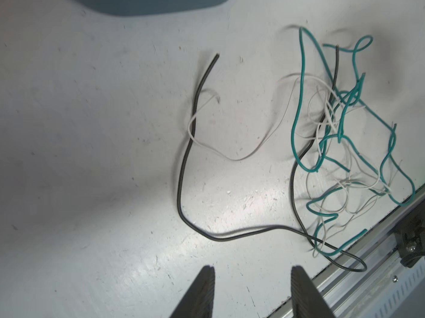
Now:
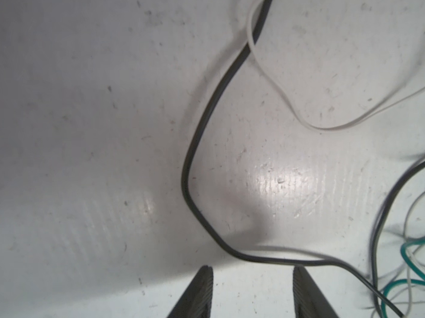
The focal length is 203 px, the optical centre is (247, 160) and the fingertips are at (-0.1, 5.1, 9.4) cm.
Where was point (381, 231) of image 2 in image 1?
[294, 200]
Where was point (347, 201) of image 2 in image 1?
[269, 190]
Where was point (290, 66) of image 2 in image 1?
[213, 138]
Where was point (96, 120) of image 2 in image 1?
[129, 195]
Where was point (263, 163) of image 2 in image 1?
[216, 187]
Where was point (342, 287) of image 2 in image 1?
[288, 241]
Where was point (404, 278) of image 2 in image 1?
[321, 222]
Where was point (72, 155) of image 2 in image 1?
[121, 216]
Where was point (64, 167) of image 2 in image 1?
[118, 224]
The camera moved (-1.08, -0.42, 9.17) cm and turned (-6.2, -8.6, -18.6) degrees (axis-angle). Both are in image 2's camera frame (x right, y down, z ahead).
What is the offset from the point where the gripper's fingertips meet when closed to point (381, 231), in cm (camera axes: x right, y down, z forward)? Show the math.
In image 1: (294, 200)
Lens distortion: small
Corrected for the turn = (294, 200) rotated by (6.2, 8.6, 18.6) degrees = (313, 197)
Shift in x = 313 - 381 = -68 px
Pixels from centre = 313 - 247 = 66 px
Depth = (focal length × move right - pixels from centre × move ahead) / shift = (203 × (-1.08) - 66 × 9.17) / (-68) = (-219.24 - 605.22) / (-68) = -824.46 / (-68) = 12.1 cm
Right of the camera ≈ 7.9 cm
Down from the camera ≈ 3.9 cm
Offset = (right, down, depth) - fingertips = (7.9, 3.9, 12.1) - (-0.1, 5.1, 9.4) = (8.0, -1.2, 2.7) cm
Would closing now pinch that exact spot? no
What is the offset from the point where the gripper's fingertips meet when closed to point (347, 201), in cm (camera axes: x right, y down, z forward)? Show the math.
In image 1: (269, 190)
Lens distortion: small
Corrected for the turn = (269, 190) rotated by (6.2, 8.6, 18.6) degrees = (292, 179)
Shift in x = 292 - 347 = -55 px
Pixels from centre = 292 - 247 = 45 px
Depth = (focal length × move right - pixels from centre × move ahead) / shift = (203 × (-1.08) - 45 × 9.17) / (-55) = (-219.24 - 412.65) / (-55) = -631.89 / (-55) = 11.5 cm
Right of the camera ≈ 5.6 cm
Down from the camera ≈ 2.1 cm
Offset = (right, down, depth) - fingertips = (5.6, 2.1, 11.5) - (-0.1, 5.1, 9.4) = (5.7, -3.0, 2.1) cm
Would closing now pinch that exact spot? no
